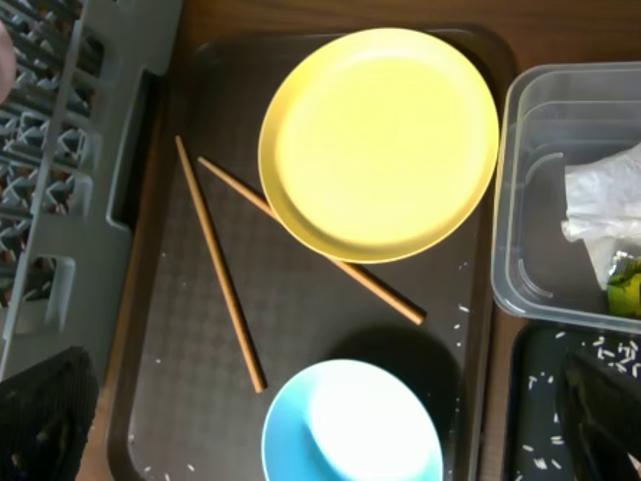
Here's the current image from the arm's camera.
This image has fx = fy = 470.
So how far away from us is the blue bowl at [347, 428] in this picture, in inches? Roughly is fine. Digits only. 13
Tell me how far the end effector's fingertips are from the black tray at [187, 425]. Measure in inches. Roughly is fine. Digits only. 13
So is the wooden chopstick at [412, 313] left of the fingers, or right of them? right
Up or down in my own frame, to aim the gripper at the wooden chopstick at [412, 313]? down
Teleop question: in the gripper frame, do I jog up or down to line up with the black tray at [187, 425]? down
